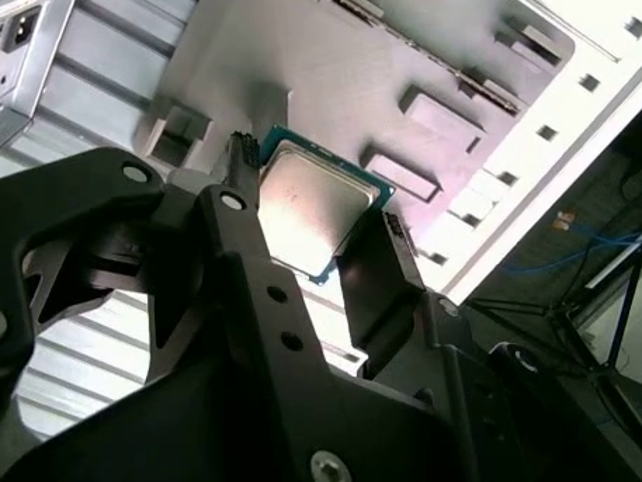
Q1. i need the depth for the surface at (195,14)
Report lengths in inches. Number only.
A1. 13.0

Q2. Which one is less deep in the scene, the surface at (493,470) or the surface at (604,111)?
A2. surface at (493,470)

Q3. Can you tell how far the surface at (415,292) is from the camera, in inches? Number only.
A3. 5.1

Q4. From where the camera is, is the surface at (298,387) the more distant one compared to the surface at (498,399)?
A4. nope

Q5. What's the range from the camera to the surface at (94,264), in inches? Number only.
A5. 4.0

